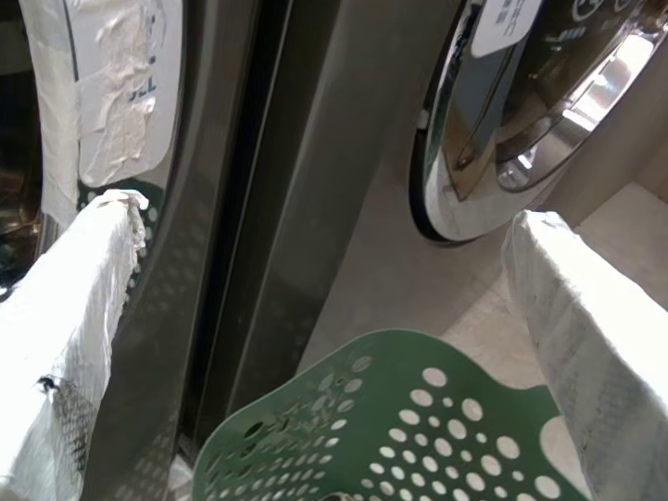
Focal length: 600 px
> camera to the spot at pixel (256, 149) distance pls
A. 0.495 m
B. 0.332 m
B
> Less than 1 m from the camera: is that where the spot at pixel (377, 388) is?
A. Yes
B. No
A
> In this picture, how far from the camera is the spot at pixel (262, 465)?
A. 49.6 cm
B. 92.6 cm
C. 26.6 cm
A
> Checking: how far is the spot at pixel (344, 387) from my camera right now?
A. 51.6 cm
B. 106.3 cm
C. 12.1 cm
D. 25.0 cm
A
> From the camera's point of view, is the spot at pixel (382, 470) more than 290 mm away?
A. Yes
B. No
A
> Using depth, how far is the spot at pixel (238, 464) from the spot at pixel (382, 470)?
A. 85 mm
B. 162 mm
B
